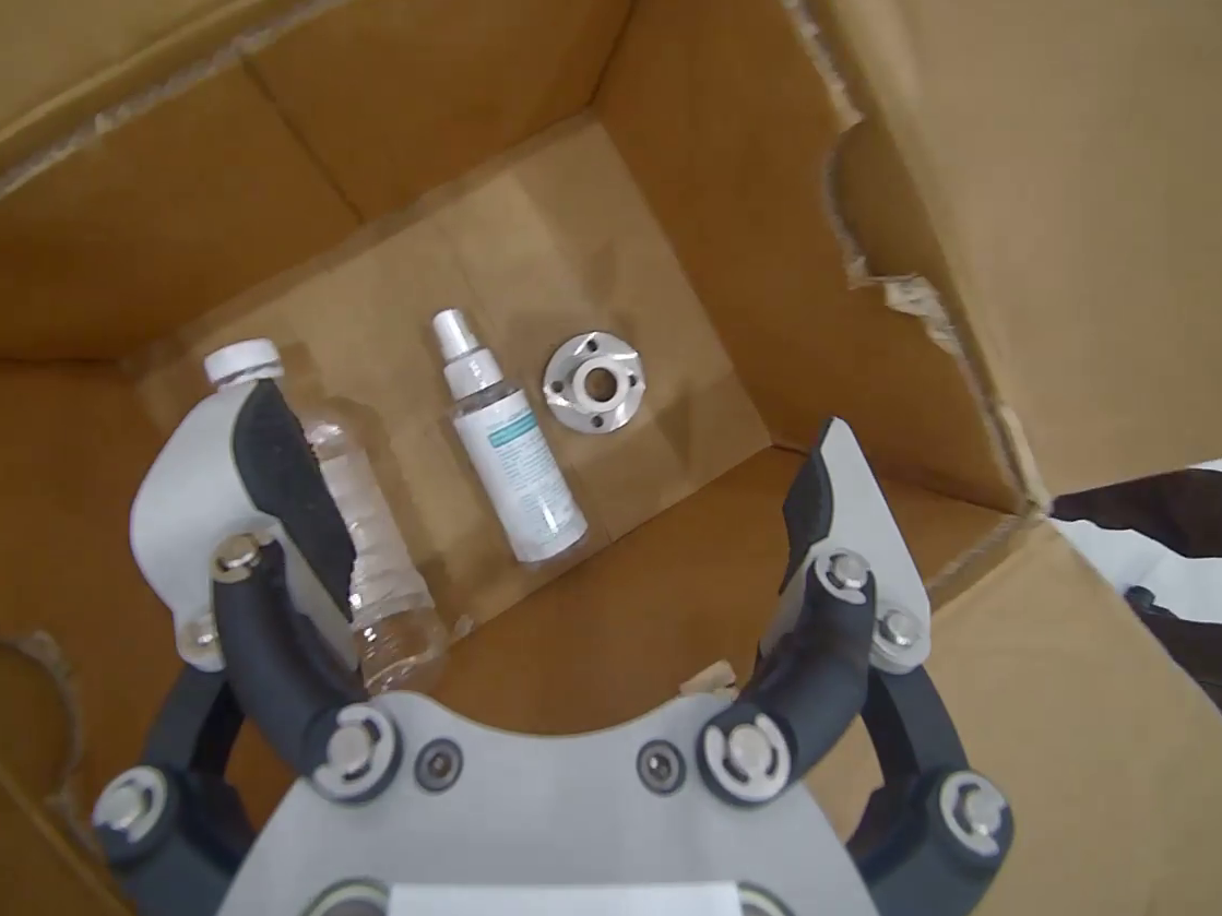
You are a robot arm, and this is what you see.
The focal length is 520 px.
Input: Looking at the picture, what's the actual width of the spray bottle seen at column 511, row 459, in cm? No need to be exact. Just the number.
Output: 4
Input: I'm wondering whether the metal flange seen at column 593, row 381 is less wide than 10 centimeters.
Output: Yes
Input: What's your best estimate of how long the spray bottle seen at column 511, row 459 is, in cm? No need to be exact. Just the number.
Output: 13
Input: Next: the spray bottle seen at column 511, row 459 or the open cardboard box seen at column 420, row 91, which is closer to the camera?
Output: open cardboard box
